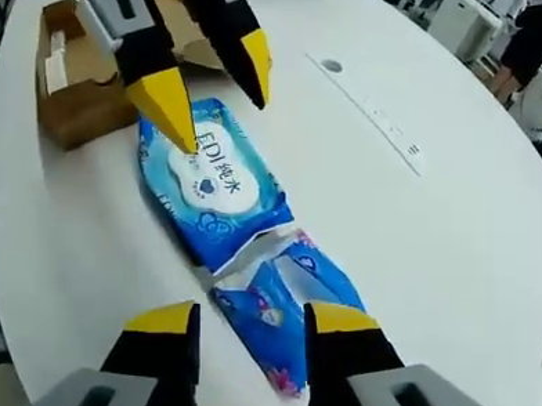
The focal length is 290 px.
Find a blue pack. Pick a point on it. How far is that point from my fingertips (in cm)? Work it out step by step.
Where the fingertips would meet: at (275, 295), depth: about 12.8 cm
Blue pack: at (220, 196), depth: about 27.6 cm
Ahead = object depth - fingertip depth = 27.6 - 12.8 = 14.8 cm
Right of the fingertips: about -4.1 cm
Down from the fingertips: about -3.7 cm
Total distance = sqrt(ahead^2 + right^2 + down^2) = sqrt(14.8^2 + (-4.1)^2 + (-3.7)^2) = 15.8 cm
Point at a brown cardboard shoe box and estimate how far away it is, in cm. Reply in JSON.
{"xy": [86, 109], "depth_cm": 28.5}
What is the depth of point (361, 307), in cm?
22.0
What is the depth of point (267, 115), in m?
0.40
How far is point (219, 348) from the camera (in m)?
0.23
